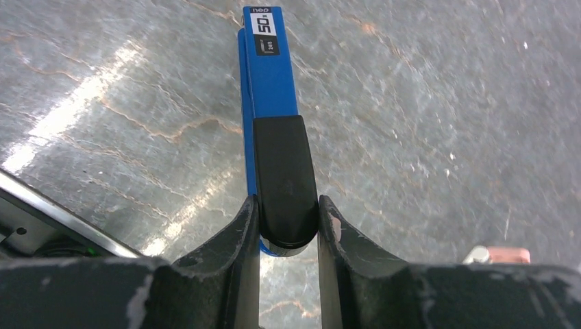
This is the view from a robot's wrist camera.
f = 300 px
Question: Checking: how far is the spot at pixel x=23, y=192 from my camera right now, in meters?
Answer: 0.234 m

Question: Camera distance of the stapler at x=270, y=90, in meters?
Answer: 0.155 m

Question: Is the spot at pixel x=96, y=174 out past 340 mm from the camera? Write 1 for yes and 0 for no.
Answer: 0

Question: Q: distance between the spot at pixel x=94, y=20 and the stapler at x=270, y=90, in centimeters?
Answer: 17.4 cm

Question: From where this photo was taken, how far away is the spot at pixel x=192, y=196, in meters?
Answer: 0.290 m

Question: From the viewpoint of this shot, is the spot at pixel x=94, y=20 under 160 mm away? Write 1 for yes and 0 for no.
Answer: 0

